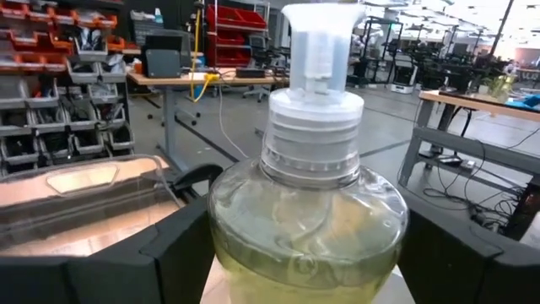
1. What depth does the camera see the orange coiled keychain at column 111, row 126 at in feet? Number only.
not in the image
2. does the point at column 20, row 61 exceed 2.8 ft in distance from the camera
yes
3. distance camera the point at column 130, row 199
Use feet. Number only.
1.4
